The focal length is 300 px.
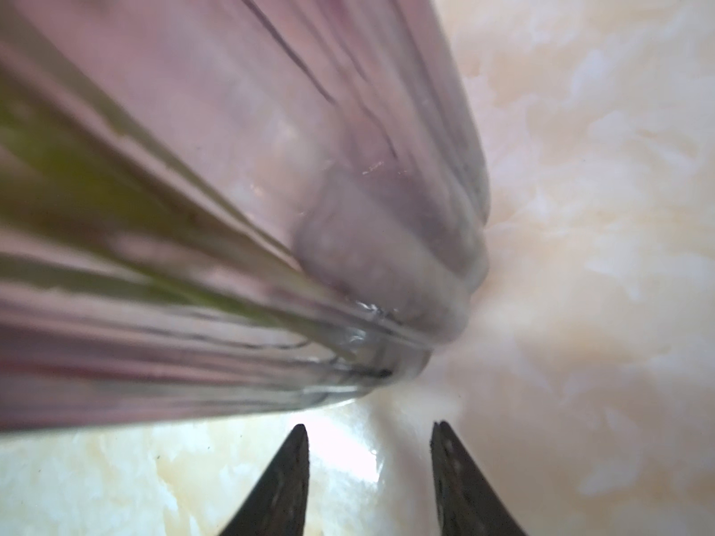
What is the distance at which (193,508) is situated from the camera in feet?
0.47

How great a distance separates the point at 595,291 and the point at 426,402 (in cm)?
6.9

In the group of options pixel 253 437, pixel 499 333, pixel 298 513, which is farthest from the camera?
pixel 253 437

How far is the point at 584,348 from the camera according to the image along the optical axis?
97 mm

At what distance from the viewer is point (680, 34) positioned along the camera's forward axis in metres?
0.10

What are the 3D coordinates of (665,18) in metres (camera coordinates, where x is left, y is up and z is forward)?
(-0.112, 0.085, 0.105)

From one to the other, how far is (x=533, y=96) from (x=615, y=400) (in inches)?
4.22

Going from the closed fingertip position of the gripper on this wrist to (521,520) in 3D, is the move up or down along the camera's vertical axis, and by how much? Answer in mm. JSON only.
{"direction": "down", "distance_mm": 26}

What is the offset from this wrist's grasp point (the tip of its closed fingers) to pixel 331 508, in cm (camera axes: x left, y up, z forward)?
(1.2, -3.8, 2.5)

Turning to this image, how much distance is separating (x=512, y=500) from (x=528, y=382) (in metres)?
0.04

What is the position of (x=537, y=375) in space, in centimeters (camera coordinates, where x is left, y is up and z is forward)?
(-6.2, -3.4, 10.0)

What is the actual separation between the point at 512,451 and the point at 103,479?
0.21 meters

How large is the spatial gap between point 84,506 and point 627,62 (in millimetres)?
322

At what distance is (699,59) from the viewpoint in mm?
98

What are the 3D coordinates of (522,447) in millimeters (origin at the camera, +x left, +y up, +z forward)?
(-56, -56, 98)

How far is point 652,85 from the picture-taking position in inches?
4.03

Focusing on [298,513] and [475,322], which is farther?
[475,322]

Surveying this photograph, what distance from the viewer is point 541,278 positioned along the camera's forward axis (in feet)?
0.34

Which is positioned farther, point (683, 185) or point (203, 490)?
point (203, 490)

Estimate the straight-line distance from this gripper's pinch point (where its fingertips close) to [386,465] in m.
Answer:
0.03

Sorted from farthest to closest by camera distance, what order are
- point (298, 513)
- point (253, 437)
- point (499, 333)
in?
point (253, 437) > point (499, 333) > point (298, 513)

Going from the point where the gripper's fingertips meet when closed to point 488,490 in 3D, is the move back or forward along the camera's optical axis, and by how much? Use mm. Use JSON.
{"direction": "back", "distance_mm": 30}

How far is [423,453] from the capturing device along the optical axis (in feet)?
0.36

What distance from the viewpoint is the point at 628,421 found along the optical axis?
89 mm

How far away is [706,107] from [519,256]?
0.07 meters

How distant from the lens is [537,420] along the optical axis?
0.10 m

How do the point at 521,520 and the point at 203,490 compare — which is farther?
the point at 203,490
